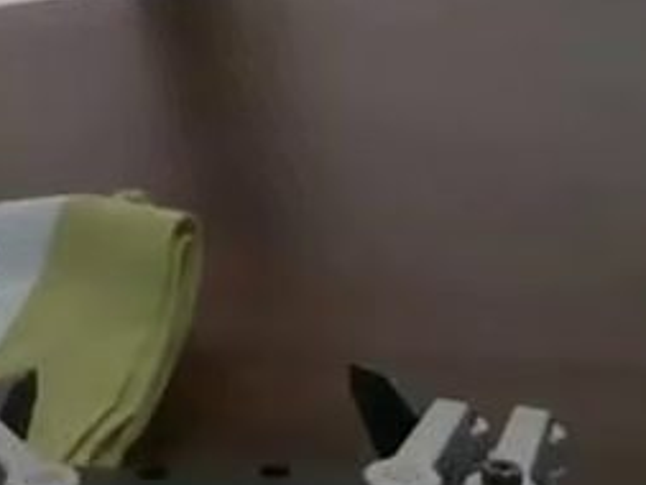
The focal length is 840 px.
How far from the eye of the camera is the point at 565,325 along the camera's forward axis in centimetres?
31.1

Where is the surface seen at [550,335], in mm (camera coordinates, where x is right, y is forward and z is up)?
(75, 308, -31)

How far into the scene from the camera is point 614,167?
0.38 m

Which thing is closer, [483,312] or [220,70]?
[483,312]

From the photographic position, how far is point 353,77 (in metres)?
0.49

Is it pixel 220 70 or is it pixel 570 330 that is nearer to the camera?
pixel 570 330

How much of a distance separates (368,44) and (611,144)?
0.584 feet

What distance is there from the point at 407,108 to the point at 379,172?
0.06 meters

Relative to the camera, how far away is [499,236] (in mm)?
356

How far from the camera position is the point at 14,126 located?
0.50m

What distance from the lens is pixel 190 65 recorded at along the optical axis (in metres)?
0.54

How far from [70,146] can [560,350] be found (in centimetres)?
28.9

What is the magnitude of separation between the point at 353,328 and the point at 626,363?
89 millimetres

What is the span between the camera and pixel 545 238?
350mm

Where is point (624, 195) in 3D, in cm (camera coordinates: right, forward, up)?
(11.7, 36.5, 2.0)

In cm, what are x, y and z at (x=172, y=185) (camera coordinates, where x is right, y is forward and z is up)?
(-7.6, 41.7, 2.9)

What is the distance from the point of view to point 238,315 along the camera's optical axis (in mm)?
332

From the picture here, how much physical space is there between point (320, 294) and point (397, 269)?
3.3cm

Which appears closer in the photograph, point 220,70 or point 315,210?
point 315,210

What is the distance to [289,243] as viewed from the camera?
1.202ft

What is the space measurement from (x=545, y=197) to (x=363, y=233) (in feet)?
0.25
